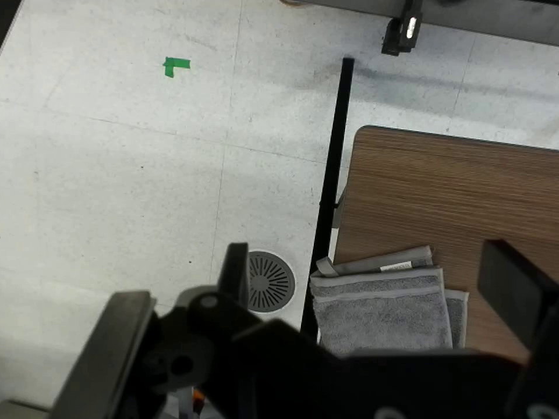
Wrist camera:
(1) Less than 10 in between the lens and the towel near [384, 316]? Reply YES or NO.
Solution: NO
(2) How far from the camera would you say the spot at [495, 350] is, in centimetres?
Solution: about 56.8 cm
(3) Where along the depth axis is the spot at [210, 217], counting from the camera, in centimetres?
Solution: about 141.0 cm
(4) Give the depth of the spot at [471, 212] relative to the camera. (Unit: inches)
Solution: about 20.8 in
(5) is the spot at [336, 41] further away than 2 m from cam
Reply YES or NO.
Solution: NO
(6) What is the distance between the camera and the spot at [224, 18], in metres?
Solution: about 1.190 m
